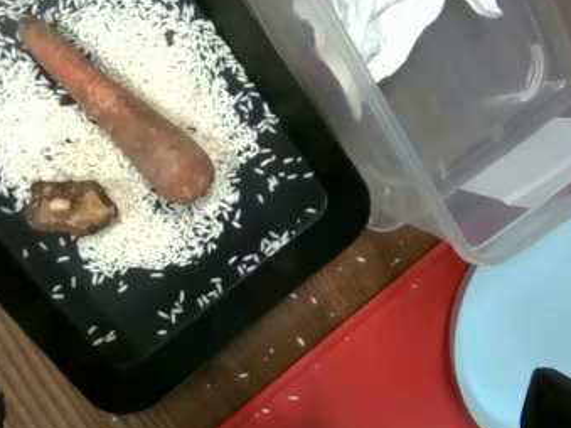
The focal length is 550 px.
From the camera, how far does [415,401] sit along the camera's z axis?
37.8cm

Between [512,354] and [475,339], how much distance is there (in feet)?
0.11

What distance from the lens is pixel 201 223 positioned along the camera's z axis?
1.050ft

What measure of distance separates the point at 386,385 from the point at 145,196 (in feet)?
0.66

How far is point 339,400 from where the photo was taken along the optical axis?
36.1cm

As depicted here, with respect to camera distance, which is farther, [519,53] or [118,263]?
[519,53]

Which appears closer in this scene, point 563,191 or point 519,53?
point 563,191

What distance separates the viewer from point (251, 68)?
313mm

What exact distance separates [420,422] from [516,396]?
0.08m

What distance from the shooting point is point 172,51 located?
0.30 metres

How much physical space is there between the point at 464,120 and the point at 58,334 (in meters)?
0.28

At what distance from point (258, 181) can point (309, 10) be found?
118mm

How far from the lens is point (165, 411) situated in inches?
12.95

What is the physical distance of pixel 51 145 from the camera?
29.0 cm

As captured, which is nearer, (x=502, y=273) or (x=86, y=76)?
(x=86, y=76)

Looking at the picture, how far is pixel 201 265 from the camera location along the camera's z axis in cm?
32.3

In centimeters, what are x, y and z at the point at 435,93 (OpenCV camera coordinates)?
(9.7, -7.8, 35.6)

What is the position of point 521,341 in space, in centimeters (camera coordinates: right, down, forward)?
(16.6, 9.0, 39.3)

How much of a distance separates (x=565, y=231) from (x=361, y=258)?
0.15 metres

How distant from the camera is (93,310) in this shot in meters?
0.31

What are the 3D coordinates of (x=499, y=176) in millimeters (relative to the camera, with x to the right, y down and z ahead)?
(125, -22, 324)
